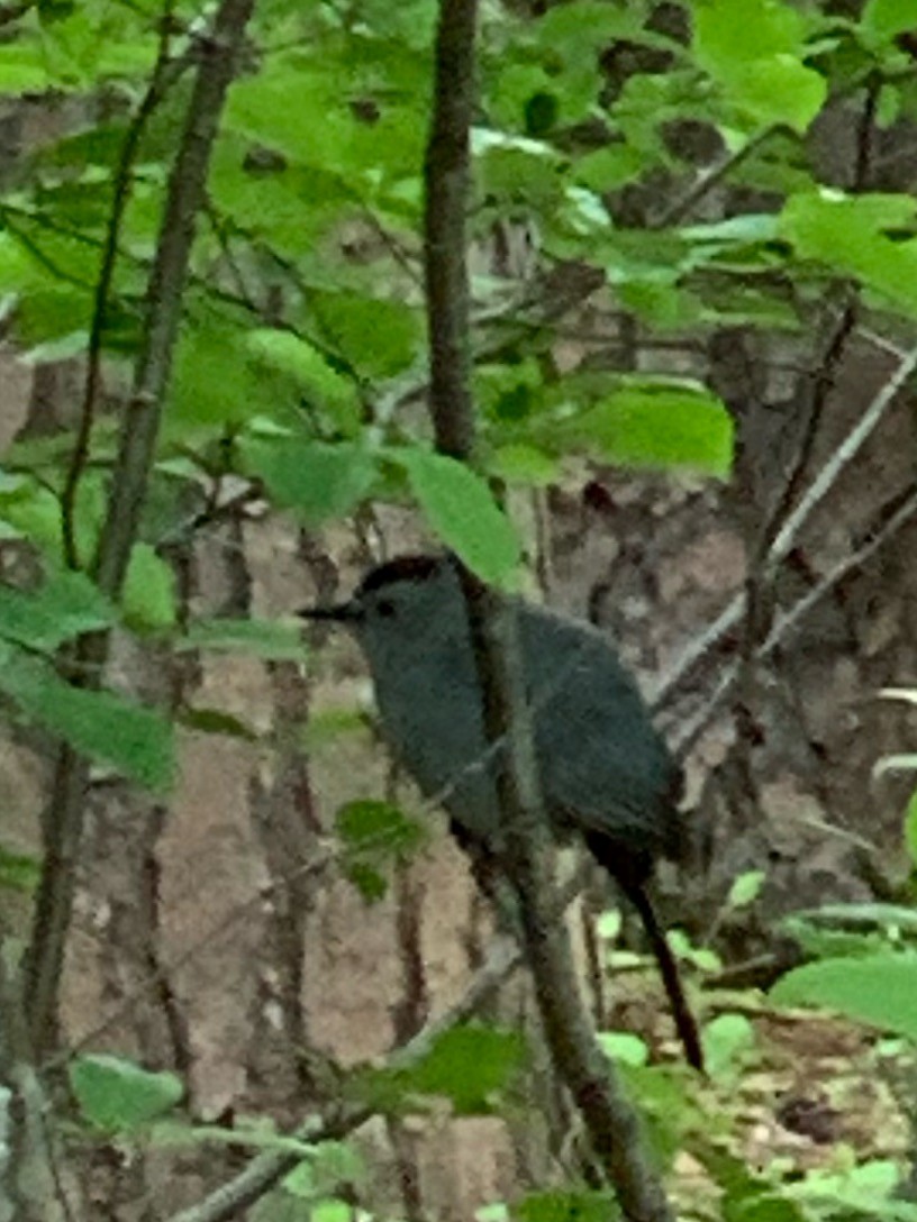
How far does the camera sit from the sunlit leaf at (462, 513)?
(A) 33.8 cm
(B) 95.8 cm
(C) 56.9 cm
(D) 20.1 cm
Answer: B
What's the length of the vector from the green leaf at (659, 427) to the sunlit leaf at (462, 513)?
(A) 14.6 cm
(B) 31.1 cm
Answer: A
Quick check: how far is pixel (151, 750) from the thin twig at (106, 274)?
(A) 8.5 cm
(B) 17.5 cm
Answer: B
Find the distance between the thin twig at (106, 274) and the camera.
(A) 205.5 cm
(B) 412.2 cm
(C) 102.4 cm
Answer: C
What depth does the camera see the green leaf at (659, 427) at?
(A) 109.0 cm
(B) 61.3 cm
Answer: A
